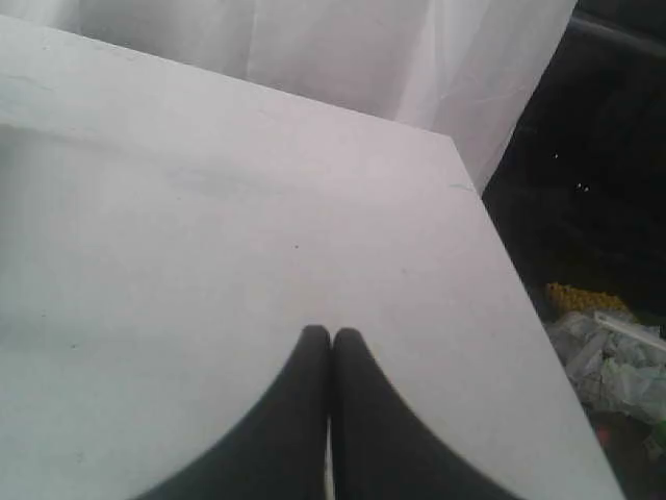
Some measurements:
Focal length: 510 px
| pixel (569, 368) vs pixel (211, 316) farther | pixel (569, 368) |
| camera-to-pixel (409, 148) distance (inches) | 26.8 |
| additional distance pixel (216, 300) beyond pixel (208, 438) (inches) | 3.2 |
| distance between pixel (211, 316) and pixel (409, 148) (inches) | 16.3 |
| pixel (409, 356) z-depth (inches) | 14.6 |
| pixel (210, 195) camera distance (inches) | 18.2 |
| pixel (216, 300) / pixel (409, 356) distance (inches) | 5.6 |
